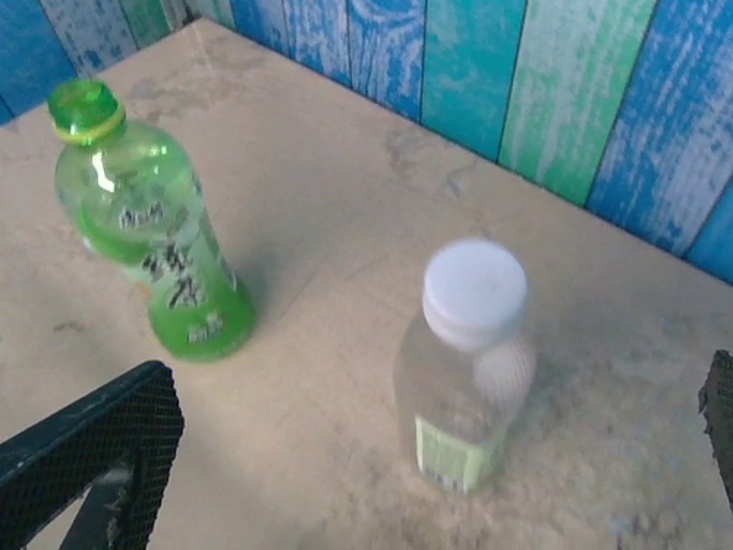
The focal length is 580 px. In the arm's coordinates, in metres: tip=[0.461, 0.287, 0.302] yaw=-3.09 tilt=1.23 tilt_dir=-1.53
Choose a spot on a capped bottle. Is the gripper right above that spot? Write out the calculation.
Capped bottle: pixel (468, 360)
Going straight down, the gripper lands: below the picture
Error right in the picture ≈ 0.015 m
Error up in the picture ≈ 0.063 m
Picture right, in the arm's axes = (cos(yaw), sin(yaw)) = (cos(-3.09), sin(-3.09)) = (-0.999, -0.052)
Picture up, in the arm's axes = (-sin(yaw), cos(yaw)) = (0.052, -0.999)
Move = error right × picture right + error up × picture up = 0.015 × (-0.999, -0.052) + 0.063 × (0.052, -0.999) = (-0.012, -0.064) m
Target = tip + move = (0.461, 0.287) + (-0.012, -0.064) = (0.449, 0.223) m
Distance to move = √((-0.012)² + (-0.064)²) = 0.065 m
Lined up (within 0.02 m)? 0.065 ≥ 0.02, so no
